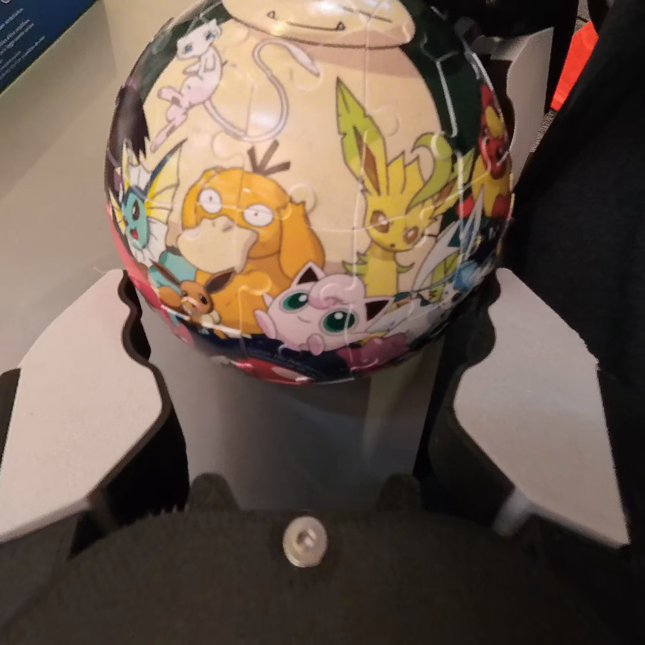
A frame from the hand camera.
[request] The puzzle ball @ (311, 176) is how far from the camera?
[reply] That's 7.1 centimetres.
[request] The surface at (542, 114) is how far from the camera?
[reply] That's 18.4 centimetres.
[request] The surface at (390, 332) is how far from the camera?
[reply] That's 9.2 centimetres.
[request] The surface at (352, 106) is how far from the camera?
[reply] That's 7.0 centimetres.
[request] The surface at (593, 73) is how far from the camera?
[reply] That's 15.1 centimetres.
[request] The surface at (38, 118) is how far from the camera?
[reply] That's 18.7 centimetres.
